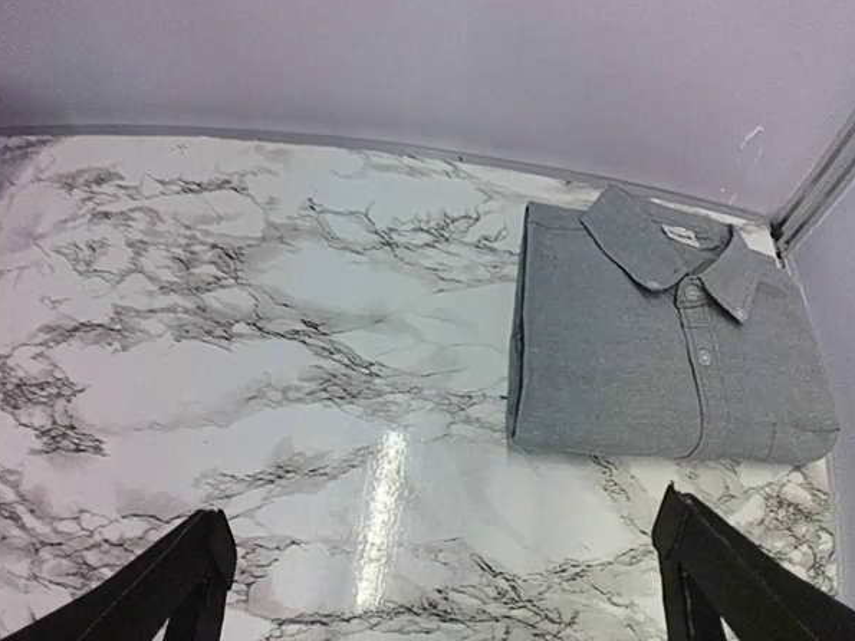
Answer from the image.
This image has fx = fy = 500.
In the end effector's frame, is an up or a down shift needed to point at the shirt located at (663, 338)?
down

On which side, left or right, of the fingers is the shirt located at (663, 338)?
right

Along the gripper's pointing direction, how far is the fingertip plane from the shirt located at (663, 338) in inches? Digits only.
8.4

